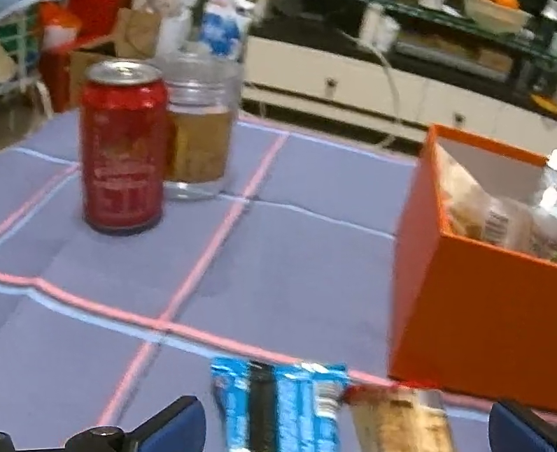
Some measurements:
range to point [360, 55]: 5.0 ft
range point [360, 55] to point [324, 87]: 0.5 ft
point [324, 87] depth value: 5.2 ft
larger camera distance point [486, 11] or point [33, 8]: point [486, 11]
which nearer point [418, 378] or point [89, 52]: point [418, 378]
